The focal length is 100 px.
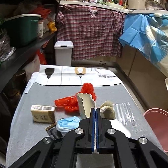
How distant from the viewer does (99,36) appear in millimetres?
1121

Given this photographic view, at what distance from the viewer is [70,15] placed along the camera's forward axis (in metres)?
0.945

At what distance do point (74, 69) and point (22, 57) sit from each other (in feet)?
0.906

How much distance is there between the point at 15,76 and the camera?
0.479 metres

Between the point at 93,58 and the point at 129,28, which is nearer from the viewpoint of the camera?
the point at 129,28

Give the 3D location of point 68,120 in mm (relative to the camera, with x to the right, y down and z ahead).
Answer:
(-46, 102, 276)

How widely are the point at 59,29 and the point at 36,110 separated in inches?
41.05

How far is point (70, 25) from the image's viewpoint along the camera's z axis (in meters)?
1.015

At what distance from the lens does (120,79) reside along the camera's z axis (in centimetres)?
117.3

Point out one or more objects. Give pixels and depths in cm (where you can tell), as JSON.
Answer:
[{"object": "white lidded bin", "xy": [63, 52], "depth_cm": 98.0}, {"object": "red plastic bag", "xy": [72, 101], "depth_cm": 31.4}, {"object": "blue face mask", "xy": [68, 124], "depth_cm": 26.1}, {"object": "grey table", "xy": [28, 136], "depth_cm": 23.7}, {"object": "clear plastic wrapper", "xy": [124, 113]}, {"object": "small beige box", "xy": [43, 113], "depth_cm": 26.9}]

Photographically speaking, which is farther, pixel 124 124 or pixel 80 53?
pixel 80 53

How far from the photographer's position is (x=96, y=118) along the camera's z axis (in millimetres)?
101

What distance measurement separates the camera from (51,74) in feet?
1.660

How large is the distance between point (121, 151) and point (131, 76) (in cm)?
104.6

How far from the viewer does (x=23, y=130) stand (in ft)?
0.815

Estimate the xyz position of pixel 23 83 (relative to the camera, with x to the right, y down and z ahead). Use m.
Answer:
(-0.365, -0.004, 0.532)

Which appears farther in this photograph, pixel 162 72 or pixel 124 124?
pixel 162 72

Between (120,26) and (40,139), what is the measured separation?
126.0cm
